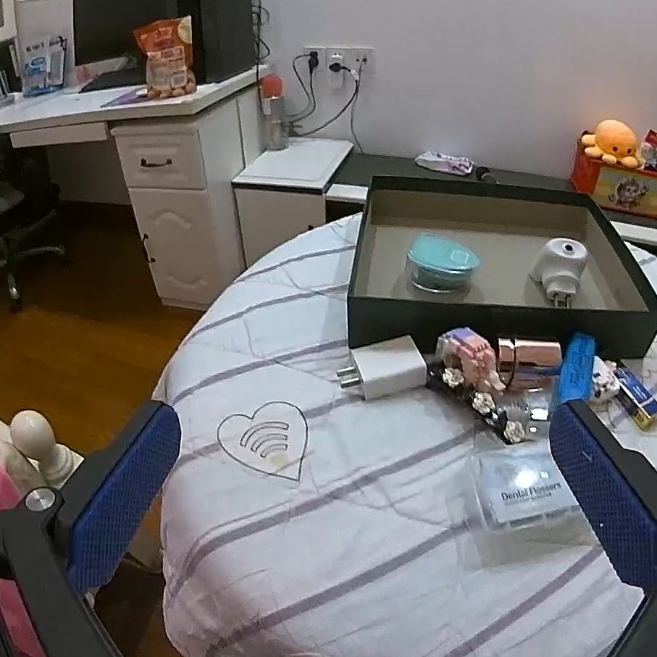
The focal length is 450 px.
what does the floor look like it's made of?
it looks like brown wood or a wood-look laminate.

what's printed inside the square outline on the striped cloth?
the outline is actually a heart, and it has curved lines inside it.

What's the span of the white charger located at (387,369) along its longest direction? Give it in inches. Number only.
3

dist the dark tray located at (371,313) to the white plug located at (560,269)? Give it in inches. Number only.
8

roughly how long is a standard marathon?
about 42 kilometres

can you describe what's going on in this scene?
a gripper is reaching over a surface covered with a striped white cloth, where an open box and a bunch of small items are sitting. behind it there's a white desk with a snack bag on it, a low cabinet, and some cables plugged into the wall.

